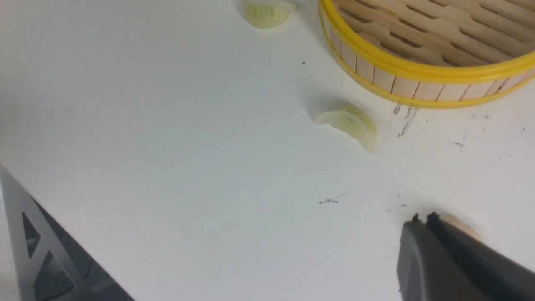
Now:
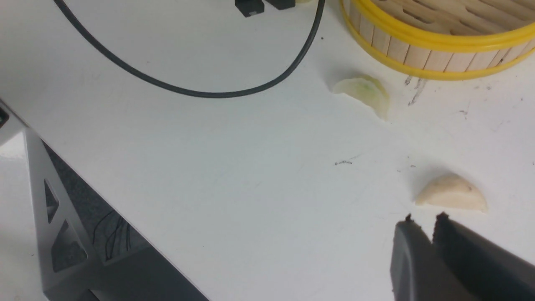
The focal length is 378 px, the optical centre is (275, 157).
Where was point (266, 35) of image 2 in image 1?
[244, 60]
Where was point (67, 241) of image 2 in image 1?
[52, 272]
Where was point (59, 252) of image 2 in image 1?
[43, 285]
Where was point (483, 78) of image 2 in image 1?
[480, 105]
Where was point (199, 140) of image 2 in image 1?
[175, 177]
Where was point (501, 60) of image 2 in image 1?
[499, 88]
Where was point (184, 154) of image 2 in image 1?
[159, 193]
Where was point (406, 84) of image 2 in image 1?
[395, 113]
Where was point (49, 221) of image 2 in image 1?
[30, 256]
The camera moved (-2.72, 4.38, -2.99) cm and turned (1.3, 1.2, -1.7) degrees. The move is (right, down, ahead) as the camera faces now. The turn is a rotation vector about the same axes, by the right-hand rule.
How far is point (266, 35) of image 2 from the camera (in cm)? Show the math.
Same point in image 1: (244, 60)
Lens distortion: small
Corrected for the turn = (244, 60) rotated by (-1.3, -1.2, 1.7) degrees = (239, 68)
Shift in y = 68 - 35 = 33 px
Pixels from centre = 68 - 157 = -89 px
Depth = (focal length * move down - pixels from centre * move ahead) / shift = (378 * 4.38 - (-89) * (-2.99)) / 33 = (1655.64 - 266.11) / 33 = 1389.53 / 33 = 42.1 cm
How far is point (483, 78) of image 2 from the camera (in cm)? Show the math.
Same point in image 1: (480, 105)
Lens distortion: small
Corrected for the turn = (480, 105) rotated by (-1.3, -1.2, 1.7) degrees = (471, 120)
Shift in y = 120 - 78 = 42 px
Pixels from centre = 120 - 157 = -37 px
Depth = (focal length * move down - pixels from centre * move ahead) / shift = (378 * 4.38 - (-37) * (-2.99)) / 42 = (1655.64 - 110.63) / 42 = 1545.01 / 42 = 36.8 cm
